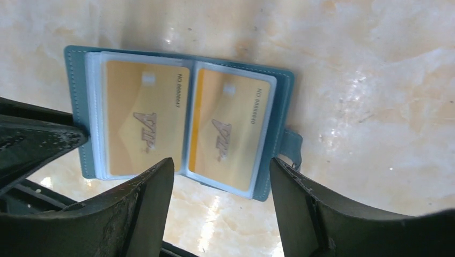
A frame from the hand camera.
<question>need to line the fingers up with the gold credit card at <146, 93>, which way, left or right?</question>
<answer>left</answer>
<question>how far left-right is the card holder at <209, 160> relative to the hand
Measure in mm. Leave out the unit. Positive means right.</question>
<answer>-10</answer>
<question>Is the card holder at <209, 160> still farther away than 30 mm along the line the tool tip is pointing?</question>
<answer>no</answer>
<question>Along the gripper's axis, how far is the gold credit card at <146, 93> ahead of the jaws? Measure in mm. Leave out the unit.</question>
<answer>41</answer>
